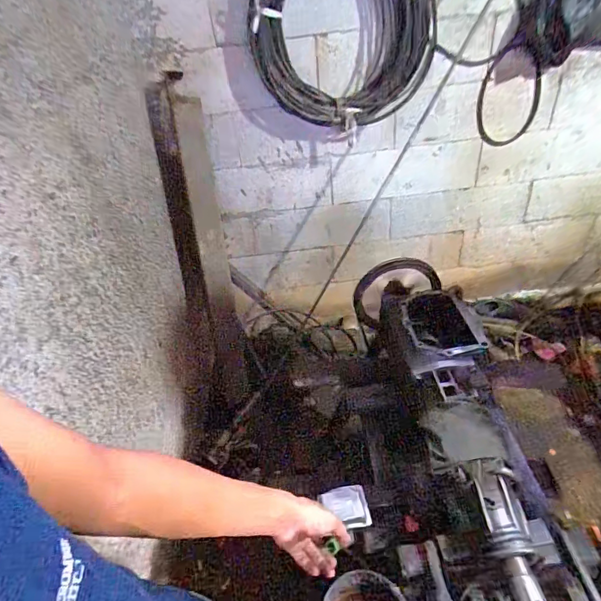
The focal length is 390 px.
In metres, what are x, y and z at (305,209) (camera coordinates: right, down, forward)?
(0.021, -0.369, 1.582)

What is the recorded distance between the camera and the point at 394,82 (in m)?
1.186

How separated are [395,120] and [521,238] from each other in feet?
2.750

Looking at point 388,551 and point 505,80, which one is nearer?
point 388,551

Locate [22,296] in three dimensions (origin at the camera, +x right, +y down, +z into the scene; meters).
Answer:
(-0.500, -0.007, 0.708)

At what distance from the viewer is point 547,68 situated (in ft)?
4.223

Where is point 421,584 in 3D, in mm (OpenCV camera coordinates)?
(180, 422, 582)

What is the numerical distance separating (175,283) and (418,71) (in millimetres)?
1059

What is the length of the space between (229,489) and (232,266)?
4.487ft

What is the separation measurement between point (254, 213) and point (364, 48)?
712 mm

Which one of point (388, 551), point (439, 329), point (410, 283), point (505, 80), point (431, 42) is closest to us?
point (388, 551)

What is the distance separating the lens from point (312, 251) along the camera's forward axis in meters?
1.709

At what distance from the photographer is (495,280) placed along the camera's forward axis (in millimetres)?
1847

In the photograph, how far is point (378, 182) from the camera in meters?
1.480

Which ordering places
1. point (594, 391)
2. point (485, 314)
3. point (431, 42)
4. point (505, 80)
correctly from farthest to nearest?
point (485, 314) > point (594, 391) > point (505, 80) > point (431, 42)

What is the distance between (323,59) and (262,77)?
218 mm

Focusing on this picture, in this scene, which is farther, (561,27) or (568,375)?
(568,375)

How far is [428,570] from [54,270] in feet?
2.846

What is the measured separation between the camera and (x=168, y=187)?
1432mm

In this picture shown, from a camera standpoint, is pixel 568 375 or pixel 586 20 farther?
pixel 568 375

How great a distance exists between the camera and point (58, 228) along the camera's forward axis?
32.93 inches

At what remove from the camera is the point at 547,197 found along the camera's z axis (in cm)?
160.0

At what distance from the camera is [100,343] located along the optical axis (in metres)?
0.941
